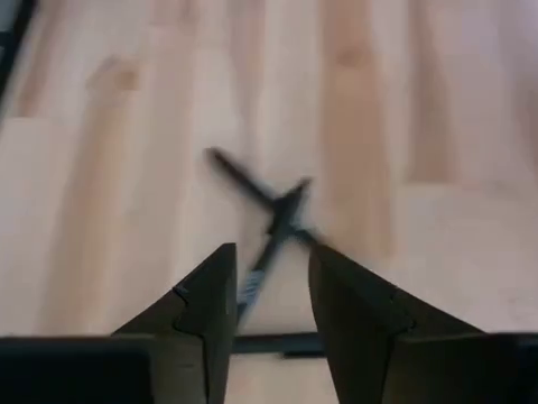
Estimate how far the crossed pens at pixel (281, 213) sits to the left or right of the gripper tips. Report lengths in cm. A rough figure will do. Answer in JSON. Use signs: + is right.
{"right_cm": 1}

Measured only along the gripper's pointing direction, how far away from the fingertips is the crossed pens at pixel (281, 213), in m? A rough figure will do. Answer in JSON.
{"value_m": 0.10}

